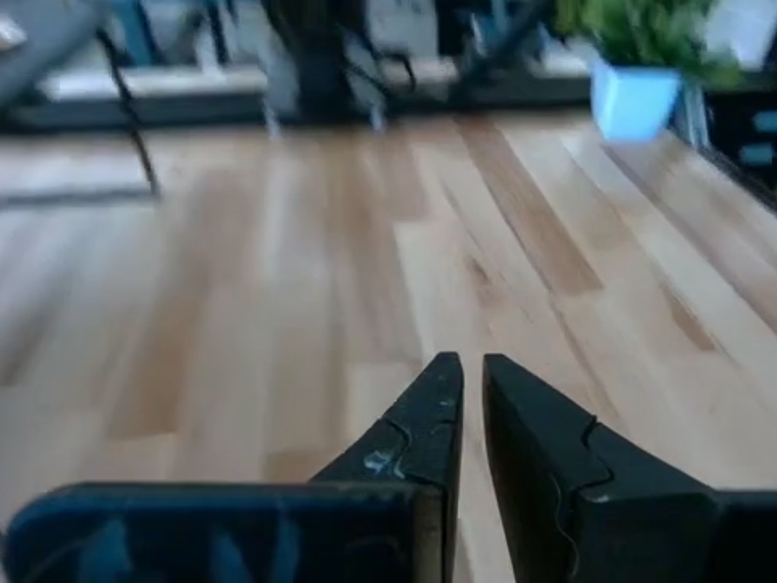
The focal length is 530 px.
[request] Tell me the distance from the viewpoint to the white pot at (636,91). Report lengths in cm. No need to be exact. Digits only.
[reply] 49
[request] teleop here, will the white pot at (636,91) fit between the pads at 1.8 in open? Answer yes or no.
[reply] no
